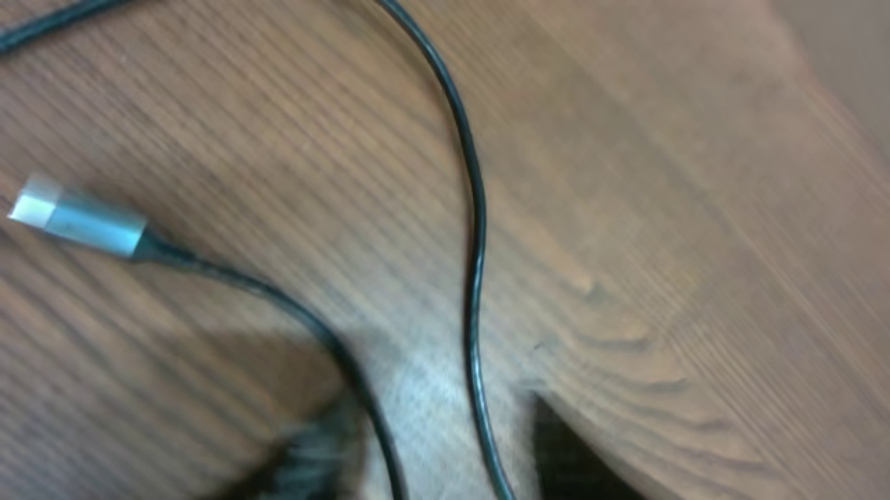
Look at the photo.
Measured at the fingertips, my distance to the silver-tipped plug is 12.9 centimeters.
